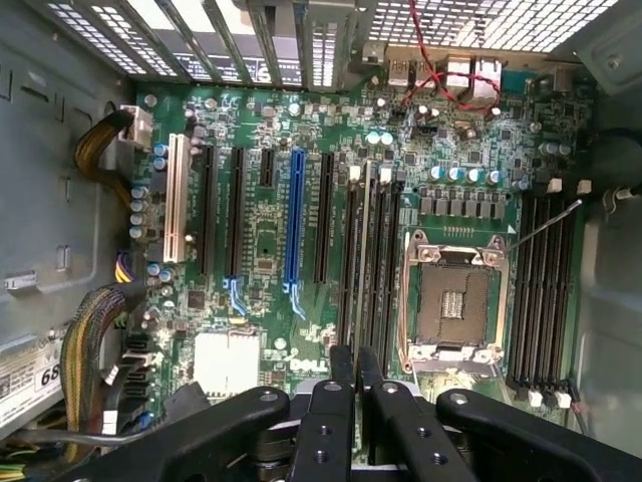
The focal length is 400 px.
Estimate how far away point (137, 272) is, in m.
0.262
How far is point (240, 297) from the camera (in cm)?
27.8
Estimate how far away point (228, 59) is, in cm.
23.2
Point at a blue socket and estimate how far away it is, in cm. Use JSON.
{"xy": [293, 231], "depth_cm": 26.8}
